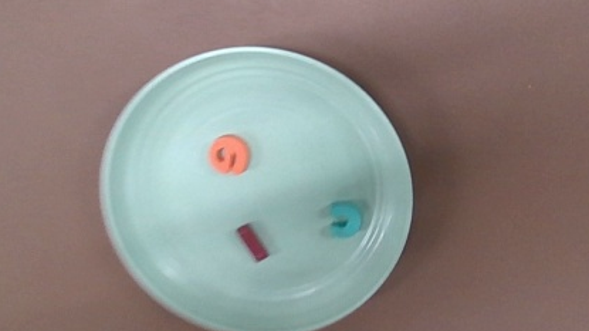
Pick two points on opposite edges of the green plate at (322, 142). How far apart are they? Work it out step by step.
True size ~ 19.6 cm
Opposite edges: (101, 192), (410, 192)
Apparent size = 410 - 101 = 309 px
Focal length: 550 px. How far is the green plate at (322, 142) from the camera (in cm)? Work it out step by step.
Depth = focal length * true size / apparent size = 550 * 19.6 / 309 = 34.9 cm
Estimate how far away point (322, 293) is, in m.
0.39
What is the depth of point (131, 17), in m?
0.34
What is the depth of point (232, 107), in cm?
35.0
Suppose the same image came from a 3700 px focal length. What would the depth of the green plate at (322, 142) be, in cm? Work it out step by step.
Depth = focal length * true size / apparent size = 3700 * 19.6 / 309 = 234.7 cm
